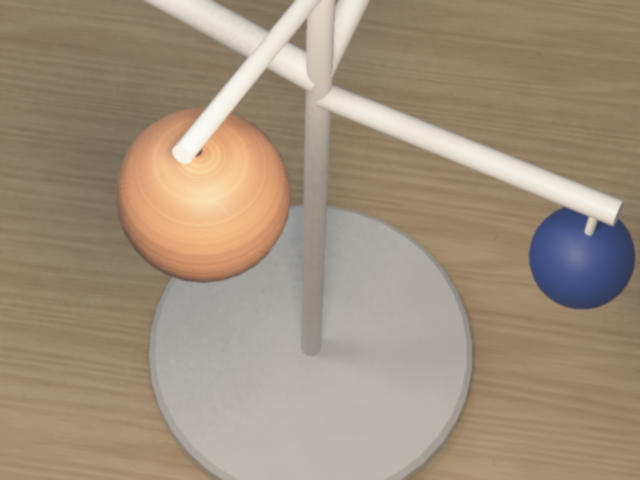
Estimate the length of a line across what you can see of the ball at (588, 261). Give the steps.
Real span ≈ 3.9 cm
Opposite edges: (529, 249), (632, 271)
Apparent span = √((632 - 529)² + (271 - 249)²) = 105 px
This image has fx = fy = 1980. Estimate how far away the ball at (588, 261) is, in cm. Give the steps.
Distance = focal length · real span / apparent span = 1980 · 3.9 / 105 = 73.5 cm
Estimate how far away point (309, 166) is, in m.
0.78
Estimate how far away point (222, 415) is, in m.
0.94
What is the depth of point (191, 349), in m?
0.96
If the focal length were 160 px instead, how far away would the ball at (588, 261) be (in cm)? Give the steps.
Distance = focal length · real span / apparent span = 160 · 3.9 / 105 = 5.9 cm
